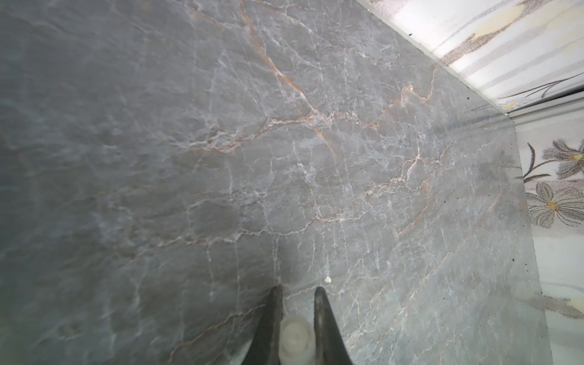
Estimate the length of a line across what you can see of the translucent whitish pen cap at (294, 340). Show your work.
Physical span: about 1.2 cm
Edges: (279, 340), (315, 340)
Span in the image = 315 - 279 = 36 px
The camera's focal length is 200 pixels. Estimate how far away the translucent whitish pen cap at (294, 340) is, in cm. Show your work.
Distance from the camera = focal length * physical span / span in the image = 200 * 1.2 / 36 = 6.7 cm
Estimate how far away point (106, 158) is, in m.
0.069
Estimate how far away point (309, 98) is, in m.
0.124
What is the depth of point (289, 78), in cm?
11.7
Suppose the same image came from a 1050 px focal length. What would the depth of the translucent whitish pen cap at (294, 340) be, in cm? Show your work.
Distance from the camera = focal length * physical span / span in the image = 1050 * 1.2 / 36 = 35.0 cm
